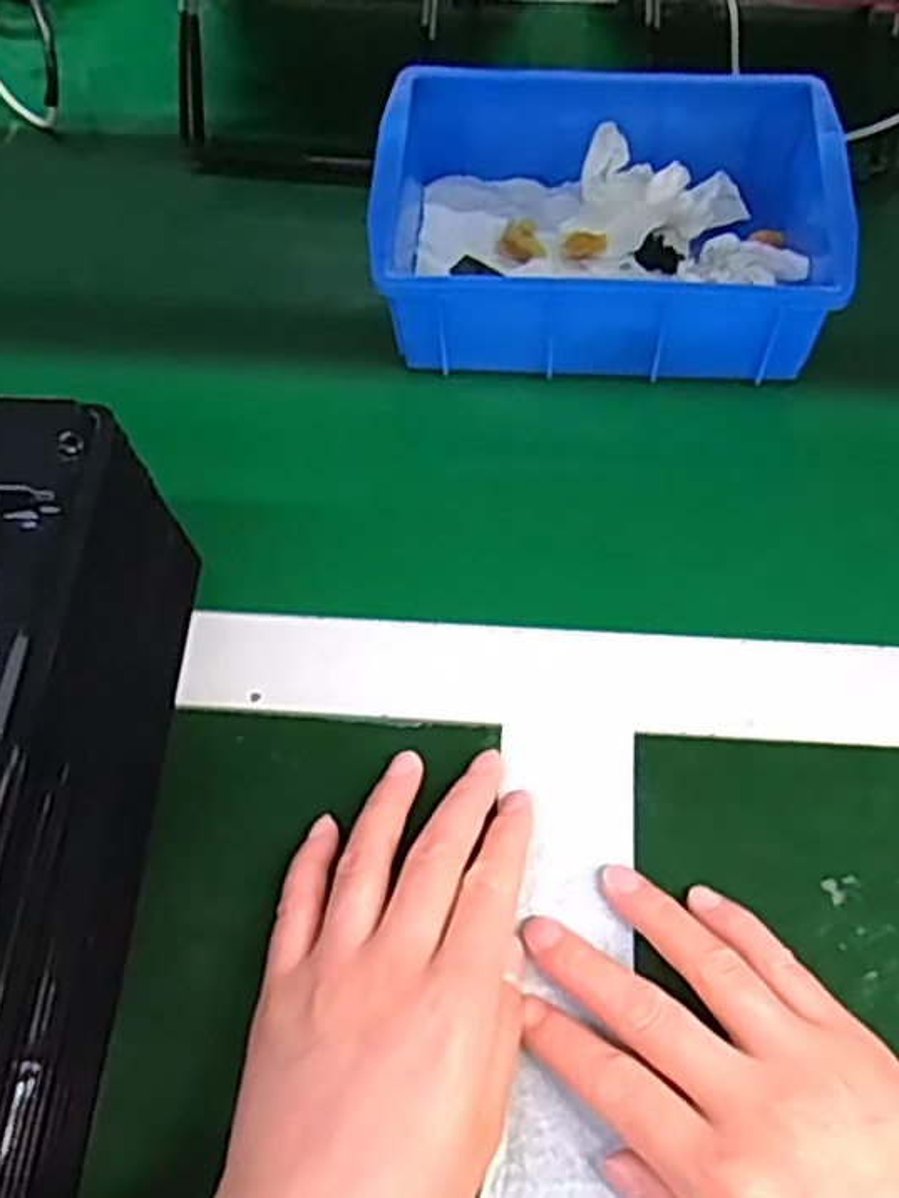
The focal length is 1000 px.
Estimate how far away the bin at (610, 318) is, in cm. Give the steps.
Edge pixels: (366, 216), (858, 229)
True span ≈ 22.3 cm
Span in pixels = √((858 − 366)² + (229 − 216)²) = 492 px
Distance = focal length × true span ÷ span in pixels = 1000 × 22.3 ÷ 492 = 45.3 cm
